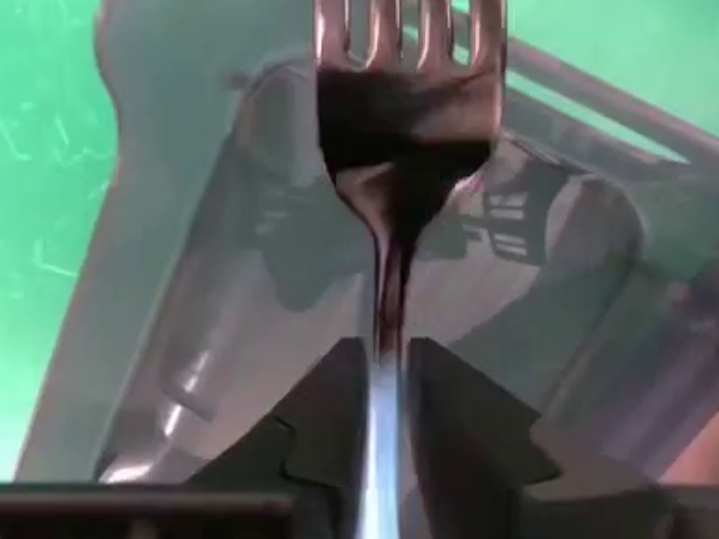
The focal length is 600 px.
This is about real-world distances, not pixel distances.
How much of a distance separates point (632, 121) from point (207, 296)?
12.9 cm

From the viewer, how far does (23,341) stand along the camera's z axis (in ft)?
0.62

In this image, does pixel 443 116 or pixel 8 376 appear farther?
pixel 8 376

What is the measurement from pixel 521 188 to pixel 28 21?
14.3 centimetres

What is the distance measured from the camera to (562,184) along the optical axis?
16.7 centimetres

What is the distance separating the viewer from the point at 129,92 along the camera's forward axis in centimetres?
16.5

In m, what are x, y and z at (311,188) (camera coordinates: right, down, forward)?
(-0.014, -0.023, 0.171)

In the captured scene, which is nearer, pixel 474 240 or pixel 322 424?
pixel 322 424

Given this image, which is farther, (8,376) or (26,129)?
(8,376)

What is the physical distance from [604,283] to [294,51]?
108mm

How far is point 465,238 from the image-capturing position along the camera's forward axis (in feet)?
0.57

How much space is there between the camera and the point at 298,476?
0.06 meters

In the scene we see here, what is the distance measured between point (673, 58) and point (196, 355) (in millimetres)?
159

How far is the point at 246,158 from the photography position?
16.9cm

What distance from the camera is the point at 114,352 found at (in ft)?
0.62

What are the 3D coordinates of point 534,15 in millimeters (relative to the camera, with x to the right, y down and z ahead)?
(45, -65, 157)

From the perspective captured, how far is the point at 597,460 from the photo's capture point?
66 mm
